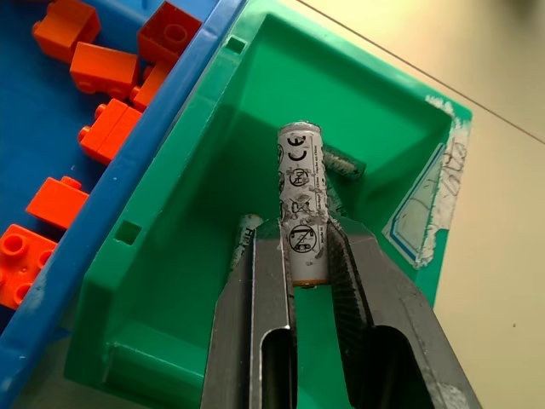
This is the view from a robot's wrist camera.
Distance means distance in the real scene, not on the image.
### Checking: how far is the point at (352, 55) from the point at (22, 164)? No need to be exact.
Roughly 0.18 m

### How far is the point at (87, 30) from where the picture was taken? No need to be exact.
Roughly 0.19 m

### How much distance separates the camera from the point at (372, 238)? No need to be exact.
Roughly 0.08 m

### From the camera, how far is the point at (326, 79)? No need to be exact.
Roughly 0.17 m

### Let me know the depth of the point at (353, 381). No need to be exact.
Roughly 0.07 m

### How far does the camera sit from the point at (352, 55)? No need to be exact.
Roughly 0.16 m

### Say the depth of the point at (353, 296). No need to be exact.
Roughly 0.07 m

